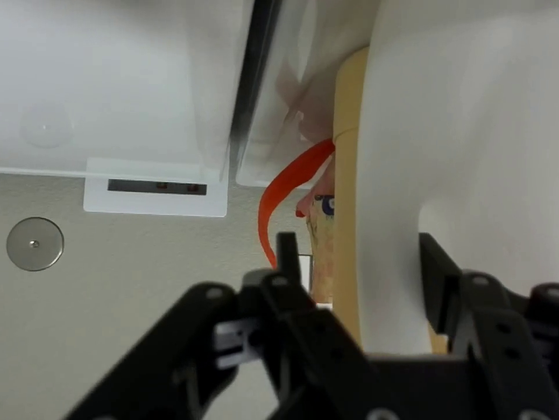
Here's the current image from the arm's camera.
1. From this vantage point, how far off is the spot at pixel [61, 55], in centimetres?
Maybe 27.8 centimetres.
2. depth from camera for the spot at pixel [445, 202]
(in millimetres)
That's 172 millimetres.
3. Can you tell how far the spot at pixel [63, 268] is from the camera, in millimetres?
That's 832 millimetres.
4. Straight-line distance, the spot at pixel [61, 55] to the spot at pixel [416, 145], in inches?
It's about 9.4 inches.
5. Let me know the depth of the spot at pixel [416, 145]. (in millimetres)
166 millimetres, roughly.
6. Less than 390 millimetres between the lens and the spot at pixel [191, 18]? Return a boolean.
true
